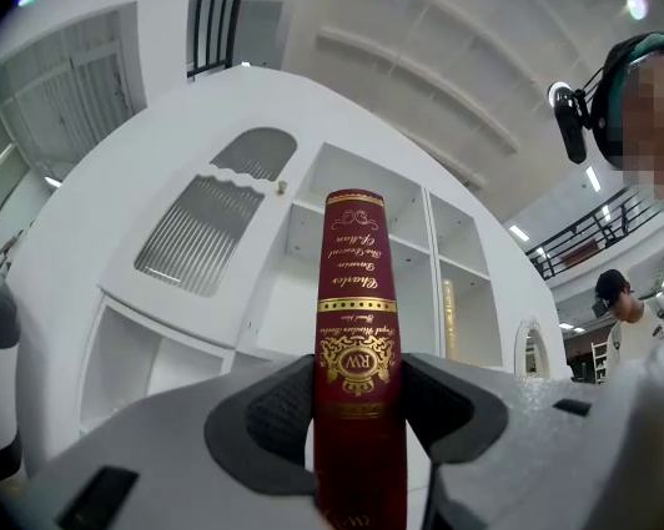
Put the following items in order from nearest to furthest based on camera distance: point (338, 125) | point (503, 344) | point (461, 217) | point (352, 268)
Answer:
1. point (352, 268)
2. point (503, 344)
3. point (461, 217)
4. point (338, 125)

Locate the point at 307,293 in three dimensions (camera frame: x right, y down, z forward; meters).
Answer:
(-0.077, 0.090, 0.588)

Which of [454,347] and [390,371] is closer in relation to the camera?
[390,371]

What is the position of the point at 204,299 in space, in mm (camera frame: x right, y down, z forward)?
(-205, 55, 272)

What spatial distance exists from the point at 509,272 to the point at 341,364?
165.0 cm

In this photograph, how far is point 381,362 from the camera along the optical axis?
0.268 feet

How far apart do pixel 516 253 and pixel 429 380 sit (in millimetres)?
2017

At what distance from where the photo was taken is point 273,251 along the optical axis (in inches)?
15.45

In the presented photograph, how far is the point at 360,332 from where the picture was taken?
0.284 feet

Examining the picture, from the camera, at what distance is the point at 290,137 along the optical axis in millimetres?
518

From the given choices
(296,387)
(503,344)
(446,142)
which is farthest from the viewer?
(446,142)

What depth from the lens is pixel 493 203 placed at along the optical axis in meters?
3.457

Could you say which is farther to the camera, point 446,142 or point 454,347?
point 446,142

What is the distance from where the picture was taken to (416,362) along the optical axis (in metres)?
0.076

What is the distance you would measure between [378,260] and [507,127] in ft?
16.373

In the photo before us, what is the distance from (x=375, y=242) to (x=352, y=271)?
22mm

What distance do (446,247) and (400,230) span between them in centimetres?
28.5

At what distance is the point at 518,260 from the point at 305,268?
6.025 ft

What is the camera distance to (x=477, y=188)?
365.2 cm

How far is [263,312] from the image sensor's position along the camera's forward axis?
19.77 inches

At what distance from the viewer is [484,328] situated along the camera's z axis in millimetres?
479

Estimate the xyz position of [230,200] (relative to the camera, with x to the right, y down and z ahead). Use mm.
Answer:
(-221, -139, 376)

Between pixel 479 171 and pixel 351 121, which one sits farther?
pixel 479 171
